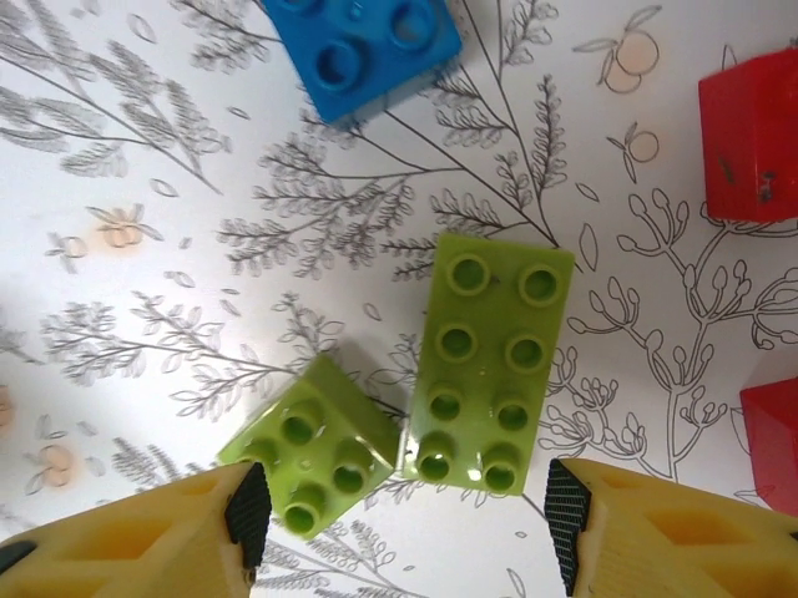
Operator: Trading the positions of the oblong green brick at 493,361 and the blue brick at 363,42, which of them, the blue brick at 363,42 or the oblong green brick at 493,361, moves to the right?
Robot: the blue brick
Operator: Which is nearer the left edge of the frame, the oblong green brick at 493,361 or the blue brick at 363,42?
Robot: the blue brick
Operator: Would a coin placed midway between the red brick at 754,131 and the small green brick at 306,455 be on the right of the small green brick at 306,455 in the photo?
Robot: yes
